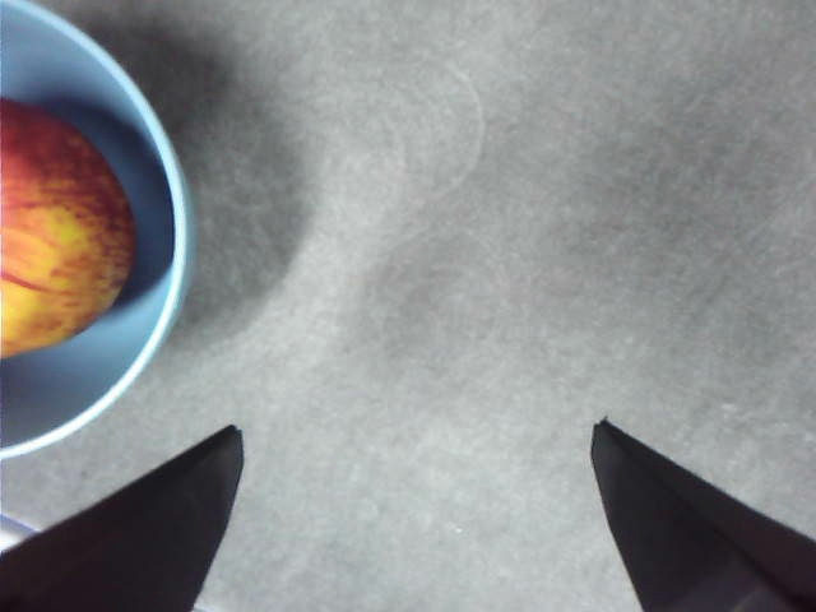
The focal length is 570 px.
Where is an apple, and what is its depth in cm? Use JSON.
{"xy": [51, 230], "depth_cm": 14.1}
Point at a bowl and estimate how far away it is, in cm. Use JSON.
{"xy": [149, 193], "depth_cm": 19.4}
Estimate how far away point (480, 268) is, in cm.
21.0
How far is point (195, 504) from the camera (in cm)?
10.1
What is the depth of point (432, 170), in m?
0.207
